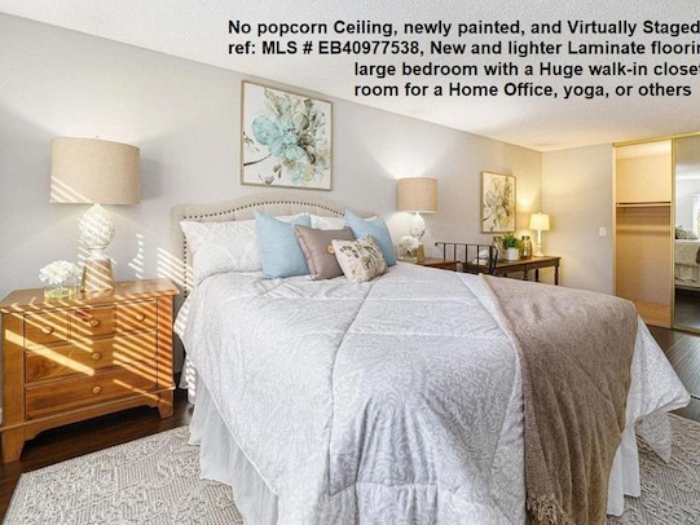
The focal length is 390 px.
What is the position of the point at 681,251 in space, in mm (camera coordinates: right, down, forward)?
(3662, -121, 4543)

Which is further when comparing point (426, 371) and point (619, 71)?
point (619, 71)

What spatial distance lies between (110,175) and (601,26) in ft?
9.66

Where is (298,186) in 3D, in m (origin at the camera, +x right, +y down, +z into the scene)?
(-0.44, -0.63, 3.25)

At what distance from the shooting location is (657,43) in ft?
8.45

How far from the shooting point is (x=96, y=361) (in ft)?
6.54

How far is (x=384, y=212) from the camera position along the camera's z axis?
391 centimetres

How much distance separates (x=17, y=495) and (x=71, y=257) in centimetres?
129

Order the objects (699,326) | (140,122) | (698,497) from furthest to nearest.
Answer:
(699,326)
(140,122)
(698,497)

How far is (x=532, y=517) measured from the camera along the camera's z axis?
105 centimetres

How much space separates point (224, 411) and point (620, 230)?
5464 millimetres

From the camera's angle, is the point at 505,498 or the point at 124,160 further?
the point at 124,160

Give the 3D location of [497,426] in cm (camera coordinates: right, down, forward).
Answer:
(37, 42, 102)

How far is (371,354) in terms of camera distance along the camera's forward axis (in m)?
1.01

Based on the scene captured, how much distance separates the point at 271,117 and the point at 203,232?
115 cm

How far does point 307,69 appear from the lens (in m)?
2.89

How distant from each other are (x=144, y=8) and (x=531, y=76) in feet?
8.85

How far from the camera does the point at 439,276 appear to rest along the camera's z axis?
234cm

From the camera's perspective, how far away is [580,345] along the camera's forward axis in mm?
1358

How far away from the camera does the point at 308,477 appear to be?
879 millimetres

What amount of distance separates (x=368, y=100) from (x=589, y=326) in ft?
9.20

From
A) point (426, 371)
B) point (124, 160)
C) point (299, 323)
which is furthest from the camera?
point (124, 160)

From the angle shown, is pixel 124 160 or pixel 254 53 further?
pixel 254 53
